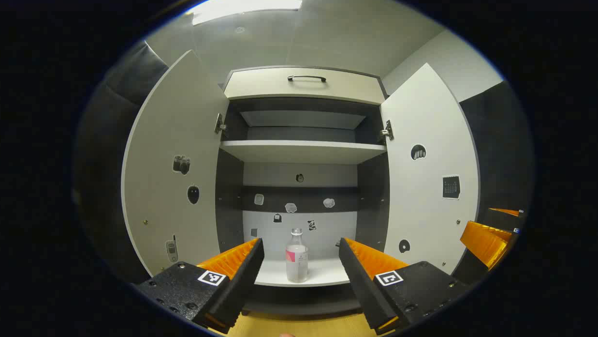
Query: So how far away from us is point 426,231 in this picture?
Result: Around 19.7 centimetres.
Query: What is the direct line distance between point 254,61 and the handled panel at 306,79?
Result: Around 155.7 centimetres.
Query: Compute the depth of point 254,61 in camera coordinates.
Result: Around 133.1 centimetres.
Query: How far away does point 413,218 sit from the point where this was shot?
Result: Around 24.7 centimetres.
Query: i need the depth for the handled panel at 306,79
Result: Around 38.7 centimetres.
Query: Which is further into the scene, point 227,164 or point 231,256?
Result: Point 227,164.
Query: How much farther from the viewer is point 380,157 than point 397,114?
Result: Around 11.6 centimetres.
